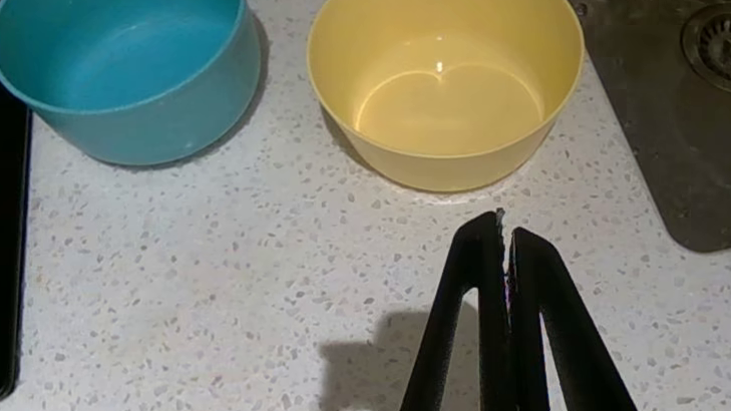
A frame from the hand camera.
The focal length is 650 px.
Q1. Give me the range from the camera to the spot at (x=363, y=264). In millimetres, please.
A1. 278 mm

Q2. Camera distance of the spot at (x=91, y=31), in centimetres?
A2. 34 cm

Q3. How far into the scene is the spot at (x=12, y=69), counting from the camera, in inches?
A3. 12 in

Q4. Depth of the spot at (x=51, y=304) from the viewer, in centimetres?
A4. 28 cm

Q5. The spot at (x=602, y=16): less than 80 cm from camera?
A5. yes

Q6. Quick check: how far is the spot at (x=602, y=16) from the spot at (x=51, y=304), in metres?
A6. 0.54 m

